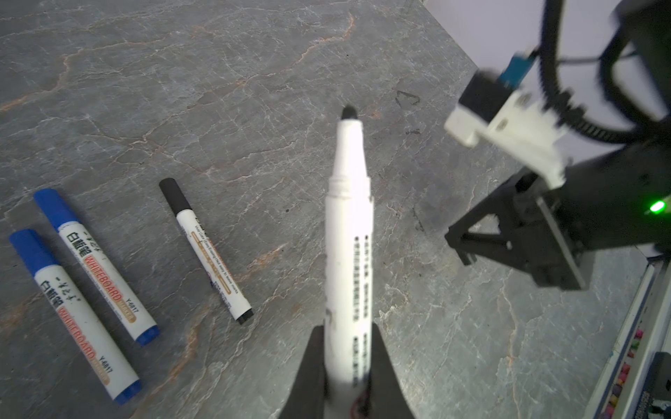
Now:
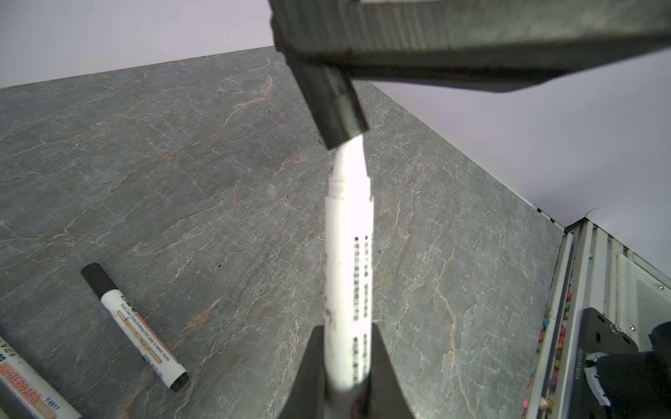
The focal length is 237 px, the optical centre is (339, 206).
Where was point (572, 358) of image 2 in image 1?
[635, 399]
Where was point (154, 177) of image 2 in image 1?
[229, 102]
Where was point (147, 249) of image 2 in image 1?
[219, 176]
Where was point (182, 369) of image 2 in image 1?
[248, 304]
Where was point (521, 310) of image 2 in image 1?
[588, 335]
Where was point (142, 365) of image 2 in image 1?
[210, 290]
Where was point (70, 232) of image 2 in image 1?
[148, 141]
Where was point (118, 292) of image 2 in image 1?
[193, 214]
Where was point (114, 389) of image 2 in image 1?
[185, 306]
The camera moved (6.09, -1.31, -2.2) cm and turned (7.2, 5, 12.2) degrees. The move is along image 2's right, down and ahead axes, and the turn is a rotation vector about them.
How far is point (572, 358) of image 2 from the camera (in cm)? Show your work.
Match in image 1: (635, 399)
Lens distortion: small, but non-square pixels can throw off triangulation
Depth by eye ~ 30.4 cm
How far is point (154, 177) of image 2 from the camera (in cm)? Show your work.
Match in image 1: (229, 102)
Lens distortion: small, but non-square pixels can throw off triangulation
Depth by eye ~ 29.5 cm
